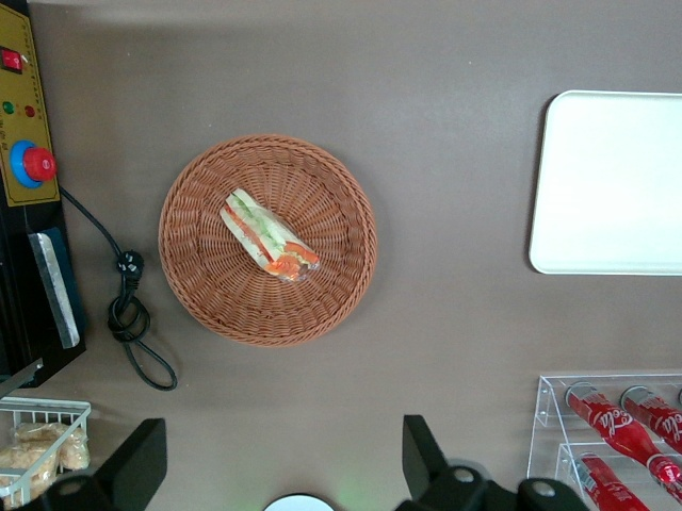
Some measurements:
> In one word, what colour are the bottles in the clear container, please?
Red
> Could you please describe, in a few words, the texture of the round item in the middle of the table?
Woven wicker texture
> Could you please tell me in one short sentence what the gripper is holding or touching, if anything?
The gripper is not holding or touching anything.
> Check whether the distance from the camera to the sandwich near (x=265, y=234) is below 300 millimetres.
No.
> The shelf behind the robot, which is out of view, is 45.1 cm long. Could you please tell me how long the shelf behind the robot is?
45.1 cm long
